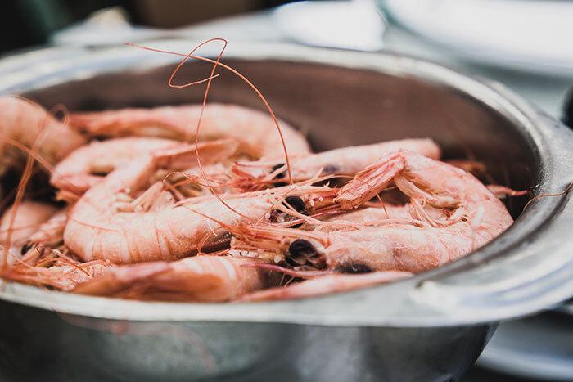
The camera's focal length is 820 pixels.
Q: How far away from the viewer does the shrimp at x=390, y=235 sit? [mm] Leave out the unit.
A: 273
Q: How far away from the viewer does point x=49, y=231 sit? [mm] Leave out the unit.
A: 313
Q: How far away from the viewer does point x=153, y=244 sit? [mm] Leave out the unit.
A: 281
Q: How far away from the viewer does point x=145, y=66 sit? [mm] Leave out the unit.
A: 392
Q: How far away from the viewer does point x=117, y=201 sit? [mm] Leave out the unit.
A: 311
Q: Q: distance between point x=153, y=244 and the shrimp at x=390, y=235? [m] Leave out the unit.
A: 0.081
